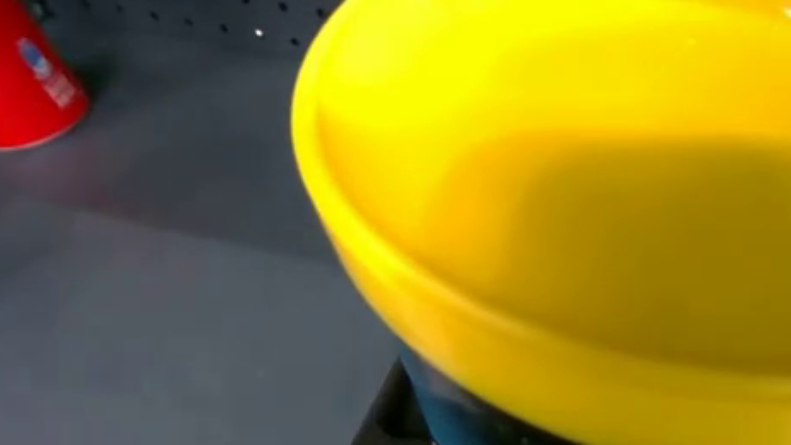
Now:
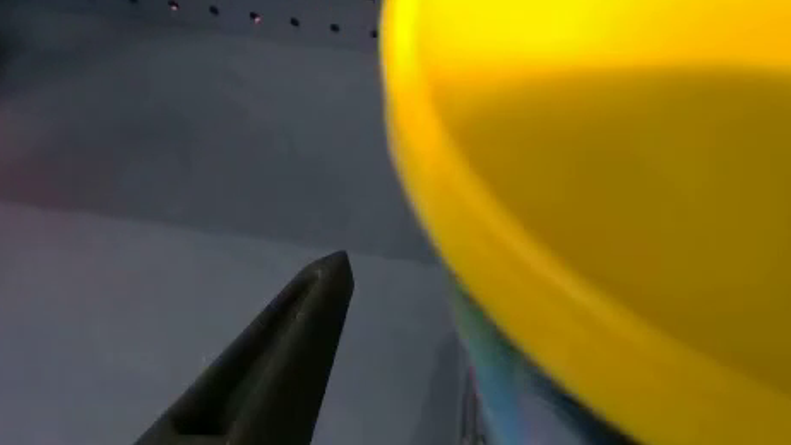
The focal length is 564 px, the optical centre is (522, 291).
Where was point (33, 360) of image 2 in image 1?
[112, 364]
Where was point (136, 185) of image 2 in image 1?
[212, 205]
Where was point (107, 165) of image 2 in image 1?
[189, 184]
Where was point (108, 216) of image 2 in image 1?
[186, 233]
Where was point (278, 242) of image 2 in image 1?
[335, 268]
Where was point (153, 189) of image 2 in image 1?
[227, 209]
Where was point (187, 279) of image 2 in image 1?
[251, 298]
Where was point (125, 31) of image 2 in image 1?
[216, 58]
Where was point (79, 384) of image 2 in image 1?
[149, 390]
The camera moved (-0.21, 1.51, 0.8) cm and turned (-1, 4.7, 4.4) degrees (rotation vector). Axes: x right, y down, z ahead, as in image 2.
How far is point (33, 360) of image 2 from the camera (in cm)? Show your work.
Same point in image 1: (112, 364)
Lens distortion: small
Without the rotation = (112, 364) rotated by (1, -4.7, -4.4) degrees = (45, 394)
Parallax in y = 394 − 360 = 34 px
Pixels from centre = 394 − 291 = 103 px
Depth = (focal length × move down − pixels from centre × move ahead) / parallax = (564 × 1.51 − 103 × 0.8) / 34 = (851.64 − 82.4) / 34 = 769.24 / 34 = 22.6 cm
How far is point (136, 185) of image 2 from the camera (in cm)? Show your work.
Same point in image 1: (212, 205)
Lens distortion: small
Without the rotation = (212, 205) rotated by (1, -4.7, -4.4) degrees = (141, 217)
Parallax in y = 217 − 185 = 32 px
Pixels from centre = 217 − 291 = -74 px
Depth = (focal length × move down − pixels from centre × move ahead) / parallax = (564 × 1.51 − (-74) × 0.8) / 32 = (851.64 − (-59.2)) / 32 = 910.84 / 32 = 28.5 cm
